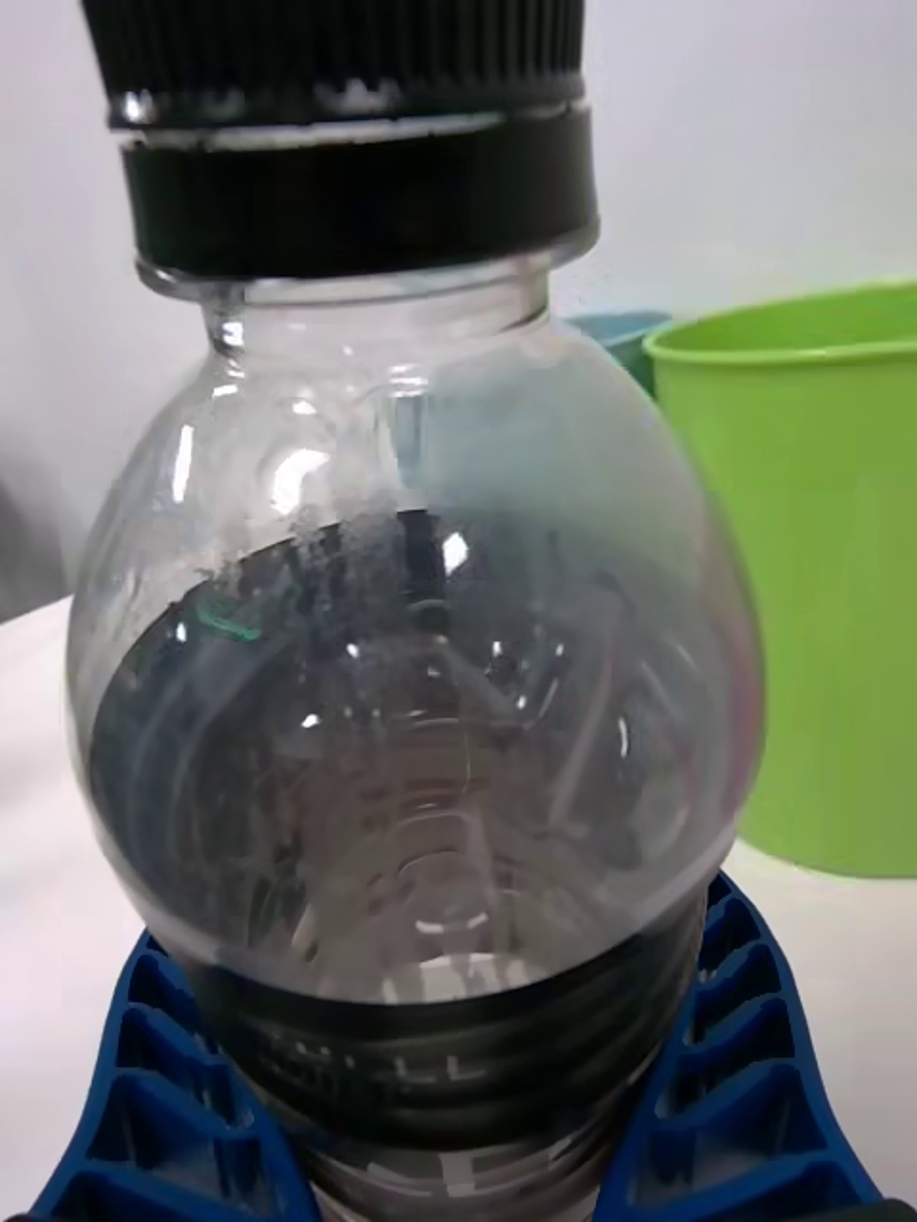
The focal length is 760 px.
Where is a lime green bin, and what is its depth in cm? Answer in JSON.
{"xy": [810, 440], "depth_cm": 25.0}
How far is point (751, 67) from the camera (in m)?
0.351
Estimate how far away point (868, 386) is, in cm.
23.5
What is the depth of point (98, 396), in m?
1.036
